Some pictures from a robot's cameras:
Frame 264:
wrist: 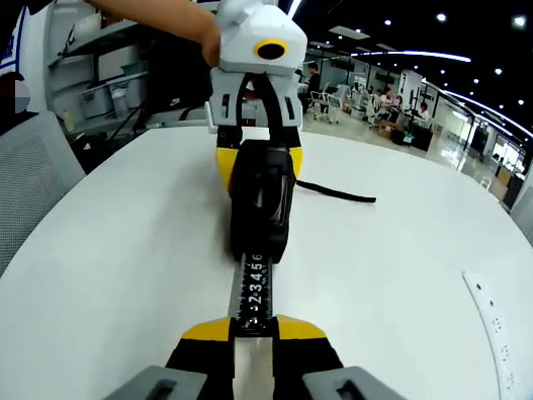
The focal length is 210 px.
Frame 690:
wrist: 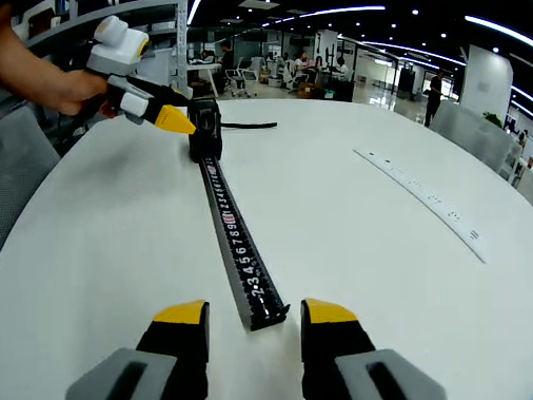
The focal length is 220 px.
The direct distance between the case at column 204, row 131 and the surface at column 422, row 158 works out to 0.5 m.
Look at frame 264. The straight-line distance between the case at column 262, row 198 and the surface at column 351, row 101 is 5.8 m.
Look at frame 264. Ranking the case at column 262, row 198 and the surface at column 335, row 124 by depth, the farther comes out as the surface at column 335, row 124.
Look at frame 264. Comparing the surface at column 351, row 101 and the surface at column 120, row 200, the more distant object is the surface at column 351, row 101.
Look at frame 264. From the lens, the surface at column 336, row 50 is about 4.7 m away.
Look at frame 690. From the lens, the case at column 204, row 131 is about 0.3 m away.
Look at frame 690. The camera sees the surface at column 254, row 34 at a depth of 5.0 m.
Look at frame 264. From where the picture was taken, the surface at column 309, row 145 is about 0.4 m away.
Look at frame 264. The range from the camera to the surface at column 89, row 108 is 1.0 m.
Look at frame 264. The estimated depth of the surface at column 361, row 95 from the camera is 4.7 m.
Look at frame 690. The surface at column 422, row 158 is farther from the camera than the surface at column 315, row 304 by 0.3 m.
